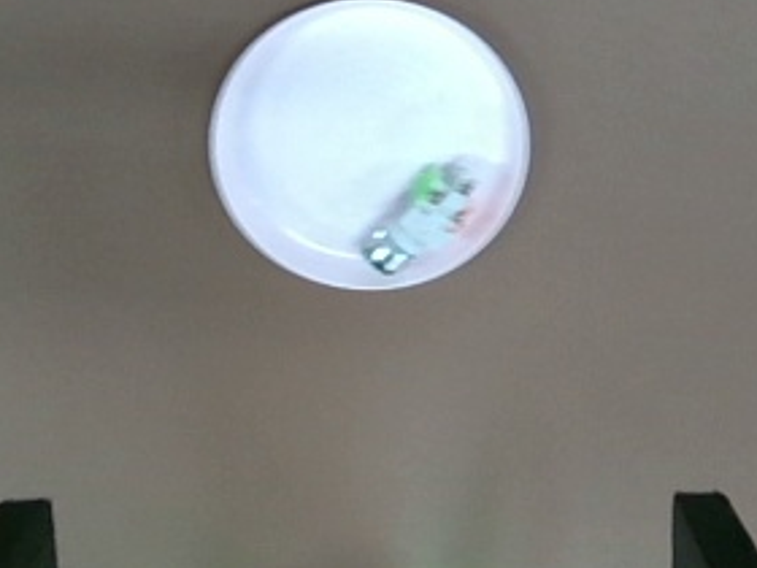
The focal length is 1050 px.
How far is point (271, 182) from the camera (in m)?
0.634
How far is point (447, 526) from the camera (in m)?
0.742
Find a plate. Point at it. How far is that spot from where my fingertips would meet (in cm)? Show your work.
Where the fingertips would meet: at (363, 515), depth ≈ 16.4 cm
Plate: at (352, 96), depth ≈ 61.9 cm
Forward = object depth - fingertip depth = 61.9 - 16.4 = 45.5 cm
Right of the fingertips ≈ -3.6 cm
Down from the fingertips ≈ -8.2 cm
Distance = √(forward² + right² + down²) = √(45.5² + (-3.6)² + (-8.2)²) = 46.4 cm
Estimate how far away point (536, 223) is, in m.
0.661
